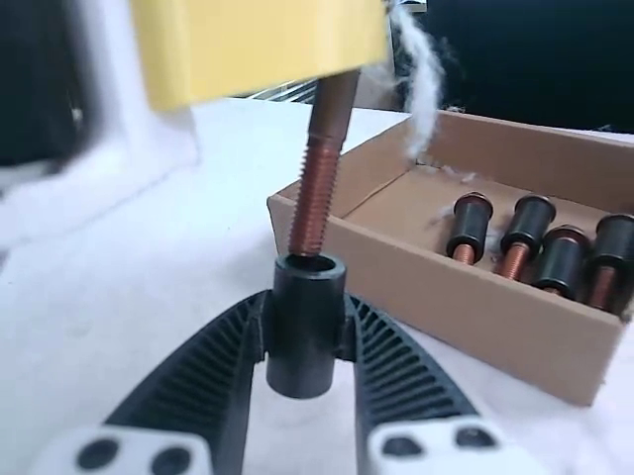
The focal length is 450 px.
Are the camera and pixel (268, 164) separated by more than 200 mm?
Yes
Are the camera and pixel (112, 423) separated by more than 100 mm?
No
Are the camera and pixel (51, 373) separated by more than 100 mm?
Yes
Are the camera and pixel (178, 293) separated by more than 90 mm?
Yes
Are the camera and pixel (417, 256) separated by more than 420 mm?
No
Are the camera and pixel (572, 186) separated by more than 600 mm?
No
